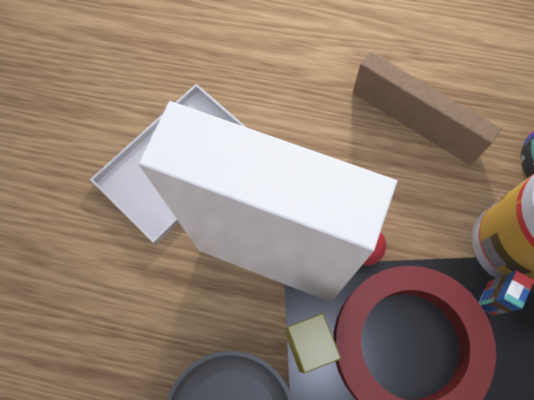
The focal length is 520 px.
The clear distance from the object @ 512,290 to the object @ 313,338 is 12 centimeters.
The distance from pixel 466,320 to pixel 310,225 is 21 centimeters.
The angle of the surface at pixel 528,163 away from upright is 0°.
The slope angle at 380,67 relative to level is 0°.
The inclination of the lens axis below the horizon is 72°.
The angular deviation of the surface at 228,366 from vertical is 58°.
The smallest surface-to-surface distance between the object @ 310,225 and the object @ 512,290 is 10 centimeters.
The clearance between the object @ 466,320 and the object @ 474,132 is 10 centimeters.
